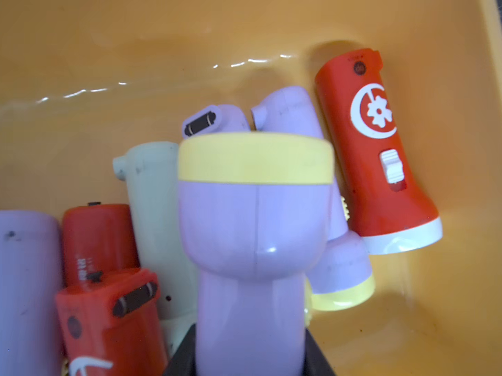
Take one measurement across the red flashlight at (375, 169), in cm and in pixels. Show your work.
Real size ≈ 11.3 cm
Endpoints: (334, 58), (405, 251)
Size in pixels = √((405 - 334)² + (251 - 58)²) = 206 px
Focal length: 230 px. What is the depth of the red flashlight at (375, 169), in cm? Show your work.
Depth = focal length × real size / size in pixels = 230 × 11.3 / 206 = 12.6 cm
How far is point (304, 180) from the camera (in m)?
0.064
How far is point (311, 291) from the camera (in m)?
0.127
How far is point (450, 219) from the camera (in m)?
0.131
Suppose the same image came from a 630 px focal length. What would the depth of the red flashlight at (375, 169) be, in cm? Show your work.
Depth = focal length × real size / size in pixels = 630 × 11.3 / 206 = 34.6 cm
